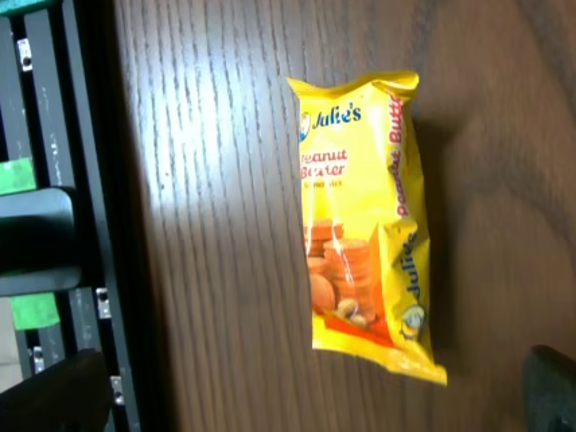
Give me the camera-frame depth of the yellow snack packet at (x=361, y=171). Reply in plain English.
That's 152 mm.

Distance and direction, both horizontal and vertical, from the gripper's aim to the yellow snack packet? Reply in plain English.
18 mm right and 24 mm up, then it's aligned.

